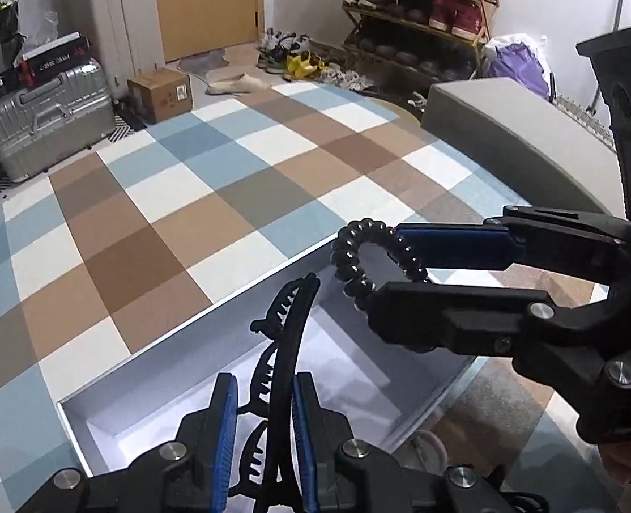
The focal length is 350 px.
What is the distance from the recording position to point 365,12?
1.261 metres

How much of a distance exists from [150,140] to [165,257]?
186 mm

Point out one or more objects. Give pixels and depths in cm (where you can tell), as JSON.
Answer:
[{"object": "checked cloth", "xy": [150, 229], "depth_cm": 25.8}, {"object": "open white box", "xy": [162, 399], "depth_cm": 16.1}, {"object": "hair tie", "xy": [349, 257]}]

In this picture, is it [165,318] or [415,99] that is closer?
[165,318]

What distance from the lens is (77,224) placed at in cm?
25.6

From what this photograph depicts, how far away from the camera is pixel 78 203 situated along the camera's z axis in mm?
274

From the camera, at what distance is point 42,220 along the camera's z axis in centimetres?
25.6

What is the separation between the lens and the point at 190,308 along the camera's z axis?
8.51 inches

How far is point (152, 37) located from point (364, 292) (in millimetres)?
1565

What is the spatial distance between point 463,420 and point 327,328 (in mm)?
107

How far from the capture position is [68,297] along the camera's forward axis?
207mm

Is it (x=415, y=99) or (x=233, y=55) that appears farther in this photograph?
(x=233, y=55)

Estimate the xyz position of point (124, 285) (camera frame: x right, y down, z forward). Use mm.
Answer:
(-135, 19, 220)

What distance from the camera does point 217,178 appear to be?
1.009ft

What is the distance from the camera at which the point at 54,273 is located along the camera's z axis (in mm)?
220

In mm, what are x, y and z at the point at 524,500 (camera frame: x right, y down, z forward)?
(129, 131, 137)

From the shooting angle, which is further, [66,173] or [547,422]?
[66,173]

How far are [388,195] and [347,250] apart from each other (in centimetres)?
21.9
